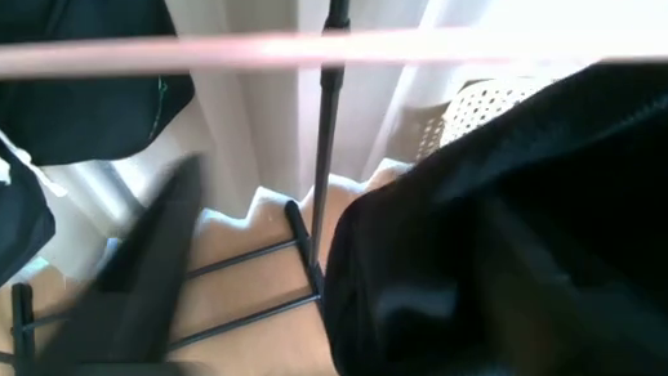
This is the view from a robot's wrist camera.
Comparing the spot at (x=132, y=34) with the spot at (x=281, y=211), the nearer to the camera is the spot at (x=132, y=34).
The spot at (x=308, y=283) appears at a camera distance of 113 cm.
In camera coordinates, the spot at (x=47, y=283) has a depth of 108 cm.
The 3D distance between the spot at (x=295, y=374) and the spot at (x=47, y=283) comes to 71 cm.
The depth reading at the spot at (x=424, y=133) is 117 cm.
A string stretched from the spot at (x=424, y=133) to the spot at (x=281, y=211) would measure 46 cm.
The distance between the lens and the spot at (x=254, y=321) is 107 cm.
